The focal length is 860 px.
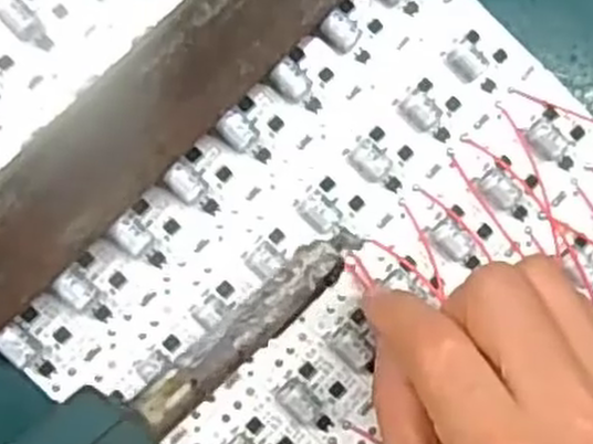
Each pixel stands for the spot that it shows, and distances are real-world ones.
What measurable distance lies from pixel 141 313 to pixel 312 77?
0.333 feet

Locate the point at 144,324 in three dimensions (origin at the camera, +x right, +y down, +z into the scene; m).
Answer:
(-0.051, 0.034, 0.299)

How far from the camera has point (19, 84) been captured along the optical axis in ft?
0.986

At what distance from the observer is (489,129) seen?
0.309 m

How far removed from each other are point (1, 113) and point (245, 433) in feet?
0.451

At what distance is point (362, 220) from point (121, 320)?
0.090 m

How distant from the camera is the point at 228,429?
0.299 meters

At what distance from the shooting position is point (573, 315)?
25.0 centimetres

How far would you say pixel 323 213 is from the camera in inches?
11.57

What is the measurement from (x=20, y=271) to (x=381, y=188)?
0.124m

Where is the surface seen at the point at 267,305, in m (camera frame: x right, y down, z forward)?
(-0.008, 0.023, 0.238)

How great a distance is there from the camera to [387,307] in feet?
0.902

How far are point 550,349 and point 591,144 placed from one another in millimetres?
107

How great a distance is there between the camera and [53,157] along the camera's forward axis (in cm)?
27.3

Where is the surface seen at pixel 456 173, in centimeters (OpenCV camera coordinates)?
(5.8, -1.8, 30.7)

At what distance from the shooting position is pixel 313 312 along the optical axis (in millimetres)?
303

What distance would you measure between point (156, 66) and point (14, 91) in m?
0.057

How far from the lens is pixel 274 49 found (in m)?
0.291
